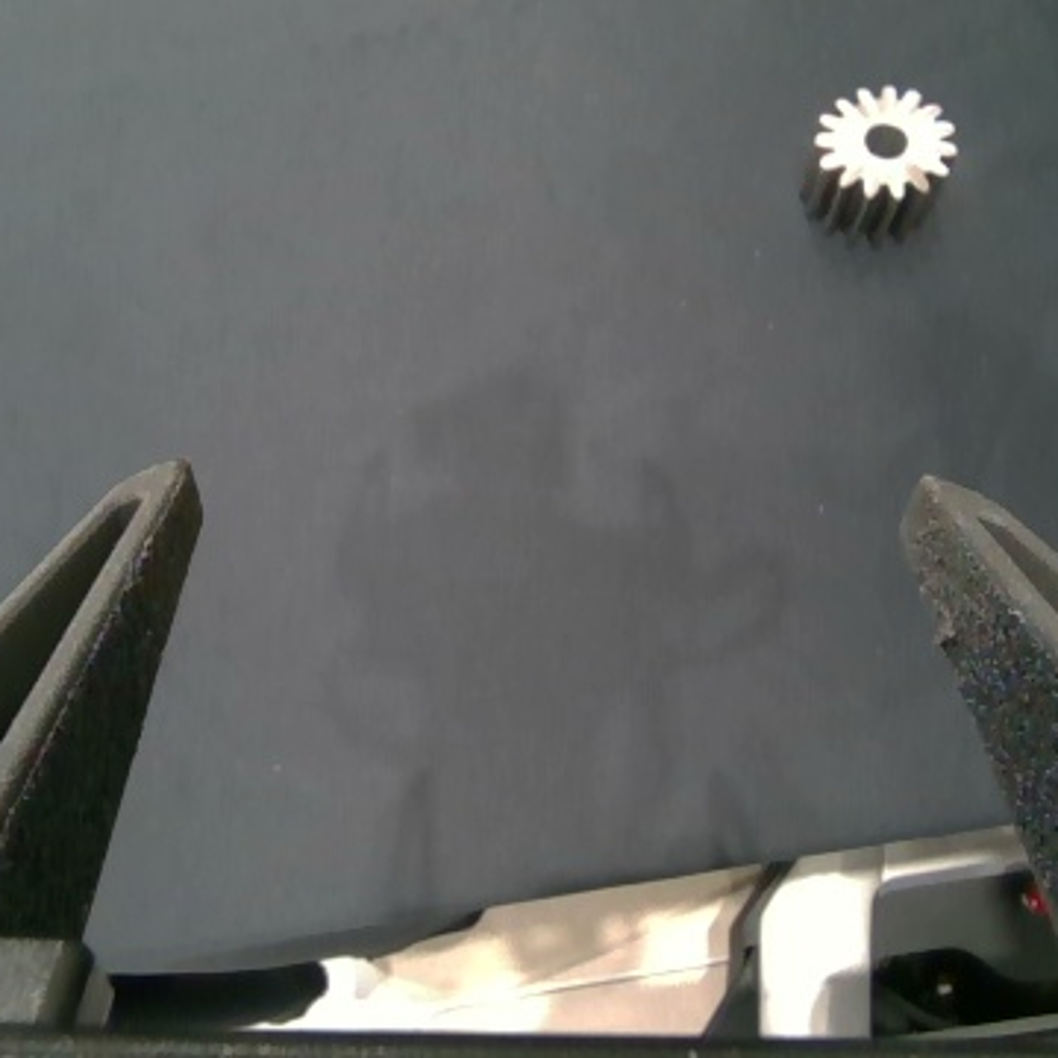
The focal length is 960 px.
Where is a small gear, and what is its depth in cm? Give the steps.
Position in the image: (880, 160)
Edge pixels: (863, 233), (898, 93)
Size in the image = √((898 − 863)² + (233 − 93)²) = 144 px
Actual size ≈ 5.2 cm
Distance = focal length × actual size ÷ size in the image = 960 × 5.2 ÷ 144 = 34.7 cm
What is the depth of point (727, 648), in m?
0.34
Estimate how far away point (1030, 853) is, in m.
0.10
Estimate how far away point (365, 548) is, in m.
0.36
